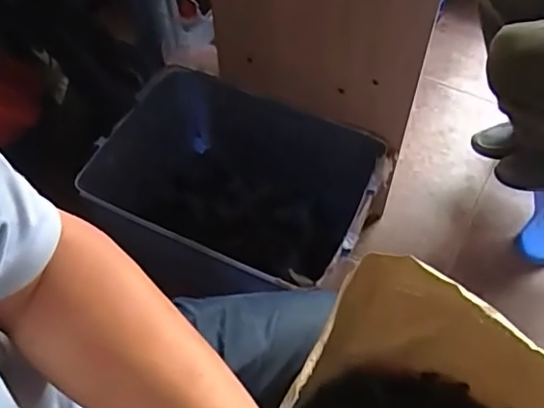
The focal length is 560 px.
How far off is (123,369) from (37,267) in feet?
0.265

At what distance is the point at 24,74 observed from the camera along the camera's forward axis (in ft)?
4.411

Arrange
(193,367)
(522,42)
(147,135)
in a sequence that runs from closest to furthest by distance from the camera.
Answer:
(193,367) → (522,42) → (147,135)

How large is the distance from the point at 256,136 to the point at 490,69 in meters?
0.528

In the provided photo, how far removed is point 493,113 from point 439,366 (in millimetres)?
990

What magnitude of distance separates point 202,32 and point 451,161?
2.200ft

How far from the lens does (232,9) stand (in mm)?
983

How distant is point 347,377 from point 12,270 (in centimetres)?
45.0

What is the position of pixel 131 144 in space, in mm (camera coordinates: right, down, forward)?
(-270, -114, 1083)

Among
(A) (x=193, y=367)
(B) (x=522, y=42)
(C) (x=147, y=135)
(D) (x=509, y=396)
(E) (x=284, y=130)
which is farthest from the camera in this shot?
(E) (x=284, y=130)

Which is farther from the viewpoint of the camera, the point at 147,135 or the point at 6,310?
the point at 147,135

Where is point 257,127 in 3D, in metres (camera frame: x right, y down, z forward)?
(-0.032, -0.169, 1.247)

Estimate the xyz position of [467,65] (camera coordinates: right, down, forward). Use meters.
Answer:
(0.542, -0.383, 1.560)

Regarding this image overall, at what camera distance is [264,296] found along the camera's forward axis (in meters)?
0.666

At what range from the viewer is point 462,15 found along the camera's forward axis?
162.6 centimetres

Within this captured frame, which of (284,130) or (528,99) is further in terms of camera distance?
(284,130)

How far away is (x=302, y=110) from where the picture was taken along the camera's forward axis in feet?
3.684

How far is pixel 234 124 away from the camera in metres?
1.269

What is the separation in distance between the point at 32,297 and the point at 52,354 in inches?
1.46

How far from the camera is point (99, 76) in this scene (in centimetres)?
117.6

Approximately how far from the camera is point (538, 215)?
1.180 meters

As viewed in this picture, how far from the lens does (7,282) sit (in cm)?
32.5

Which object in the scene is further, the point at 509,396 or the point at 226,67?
the point at 226,67
